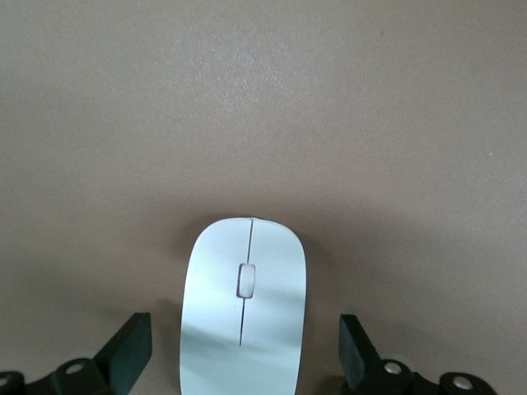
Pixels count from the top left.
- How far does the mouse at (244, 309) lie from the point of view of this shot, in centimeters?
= 15.0
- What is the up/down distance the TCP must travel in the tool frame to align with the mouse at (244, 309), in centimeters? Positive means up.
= +1.3
